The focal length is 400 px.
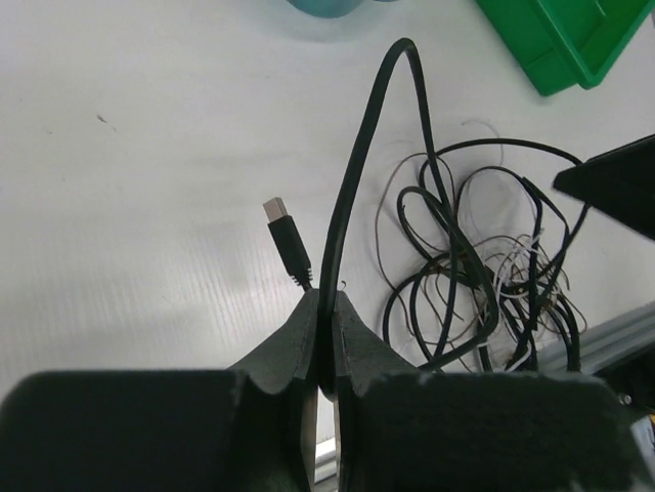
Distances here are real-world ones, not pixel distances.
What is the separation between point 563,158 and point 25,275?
0.559 metres

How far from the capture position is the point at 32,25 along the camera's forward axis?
0.278m

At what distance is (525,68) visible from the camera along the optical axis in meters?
0.477

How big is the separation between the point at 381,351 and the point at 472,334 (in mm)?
336

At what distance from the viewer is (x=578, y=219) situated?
0.476 metres

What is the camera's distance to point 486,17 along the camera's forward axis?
0.469 metres

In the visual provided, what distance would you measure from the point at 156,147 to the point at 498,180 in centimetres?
34.6

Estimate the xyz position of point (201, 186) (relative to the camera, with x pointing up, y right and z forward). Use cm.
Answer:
(5.3, -8.8, 30.8)

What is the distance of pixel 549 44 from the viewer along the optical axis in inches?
17.20

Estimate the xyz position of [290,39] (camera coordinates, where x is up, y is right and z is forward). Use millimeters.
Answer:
(193, -23, 357)

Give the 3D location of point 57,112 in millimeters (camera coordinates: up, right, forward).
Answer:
(98, -177, 277)

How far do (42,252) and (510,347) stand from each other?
414mm

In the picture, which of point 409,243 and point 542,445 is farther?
point 409,243

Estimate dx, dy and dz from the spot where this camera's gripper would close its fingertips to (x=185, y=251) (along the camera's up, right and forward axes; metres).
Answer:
(0.019, -0.095, 0.148)

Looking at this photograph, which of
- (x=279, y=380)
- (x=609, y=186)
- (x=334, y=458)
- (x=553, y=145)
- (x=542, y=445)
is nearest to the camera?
(x=542, y=445)

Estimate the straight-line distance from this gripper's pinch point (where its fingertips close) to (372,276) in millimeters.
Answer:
212

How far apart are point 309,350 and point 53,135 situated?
27.5 cm

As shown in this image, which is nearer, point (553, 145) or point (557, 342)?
point (557, 342)

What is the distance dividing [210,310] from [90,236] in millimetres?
95

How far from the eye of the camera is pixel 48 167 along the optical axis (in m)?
0.271

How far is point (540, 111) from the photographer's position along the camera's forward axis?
1.587ft

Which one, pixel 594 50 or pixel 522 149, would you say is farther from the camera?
pixel 594 50

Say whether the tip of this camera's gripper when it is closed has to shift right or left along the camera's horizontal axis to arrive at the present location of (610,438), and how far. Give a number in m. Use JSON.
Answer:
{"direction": "right", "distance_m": 0.024}

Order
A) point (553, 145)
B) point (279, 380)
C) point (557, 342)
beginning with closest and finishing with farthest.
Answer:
point (279, 380) < point (557, 342) < point (553, 145)

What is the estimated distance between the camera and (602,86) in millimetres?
548

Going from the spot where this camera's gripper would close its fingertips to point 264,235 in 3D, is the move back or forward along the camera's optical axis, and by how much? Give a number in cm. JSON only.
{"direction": "forward", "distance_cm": 17.3}

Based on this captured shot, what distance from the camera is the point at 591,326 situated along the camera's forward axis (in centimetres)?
46.5
